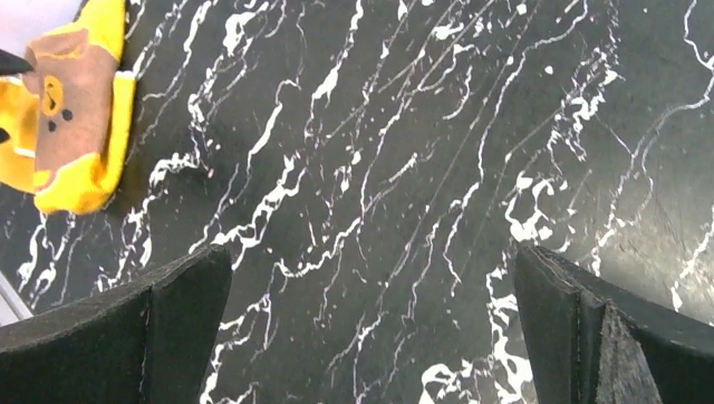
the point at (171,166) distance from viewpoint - 18.3 in.
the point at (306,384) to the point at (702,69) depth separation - 4.0 in.
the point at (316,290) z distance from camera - 14.2 in.
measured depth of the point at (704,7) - 10.1 in.
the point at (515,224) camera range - 11.6 in.
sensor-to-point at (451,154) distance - 12.7 in.
